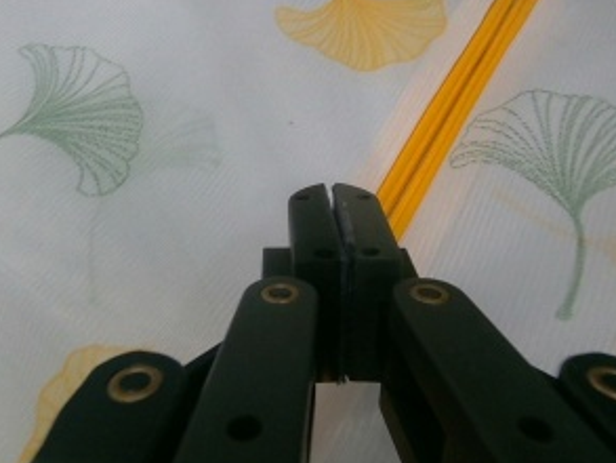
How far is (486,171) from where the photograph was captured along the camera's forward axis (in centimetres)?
12.5

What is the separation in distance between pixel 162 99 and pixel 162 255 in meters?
0.047

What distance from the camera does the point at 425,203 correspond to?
0.395ft

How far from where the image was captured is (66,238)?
11.5 centimetres

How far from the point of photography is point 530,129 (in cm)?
13.0

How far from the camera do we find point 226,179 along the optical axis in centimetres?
12.2

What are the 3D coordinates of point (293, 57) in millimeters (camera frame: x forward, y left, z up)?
(137, 4, 52)

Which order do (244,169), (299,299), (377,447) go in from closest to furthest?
(299,299)
(377,447)
(244,169)

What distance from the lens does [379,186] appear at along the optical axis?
122 millimetres

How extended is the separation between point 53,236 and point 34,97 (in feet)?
0.148

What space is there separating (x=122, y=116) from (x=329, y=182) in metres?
0.061

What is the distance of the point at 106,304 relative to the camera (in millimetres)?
109

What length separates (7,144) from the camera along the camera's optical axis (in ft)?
0.409

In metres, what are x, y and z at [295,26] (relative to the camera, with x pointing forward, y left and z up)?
(0.141, 0.004, 0.063)

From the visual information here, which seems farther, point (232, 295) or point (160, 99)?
point (160, 99)

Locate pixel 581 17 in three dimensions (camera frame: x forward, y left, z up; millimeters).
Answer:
(146, -87, 68)

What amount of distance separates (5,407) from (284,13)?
0.429ft

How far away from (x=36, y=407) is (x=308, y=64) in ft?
0.374

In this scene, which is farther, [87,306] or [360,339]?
[87,306]

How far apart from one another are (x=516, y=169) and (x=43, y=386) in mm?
130

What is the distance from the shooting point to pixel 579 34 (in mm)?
143

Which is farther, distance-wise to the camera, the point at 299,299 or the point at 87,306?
the point at 87,306

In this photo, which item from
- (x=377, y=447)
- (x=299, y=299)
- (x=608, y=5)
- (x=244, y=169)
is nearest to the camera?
(x=299, y=299)
